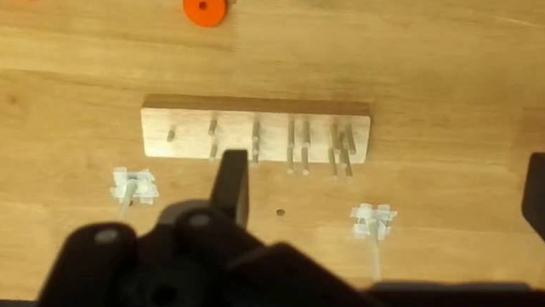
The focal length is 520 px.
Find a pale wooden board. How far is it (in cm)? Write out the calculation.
Location: (181, 114)
Edge pixels: (142, 127), (368, 137)
Size in pixels = √((368 − 142)² + (137 − 127)²) = 226 px
Physical size ≈ 21.4 cm
Distance = focal length × physical size ÷ size in pixels = 520 × 21.4 ÷ 226 = 49.2 cm
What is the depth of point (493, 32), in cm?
46.6
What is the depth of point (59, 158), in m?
0.518
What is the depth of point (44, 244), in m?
0.568
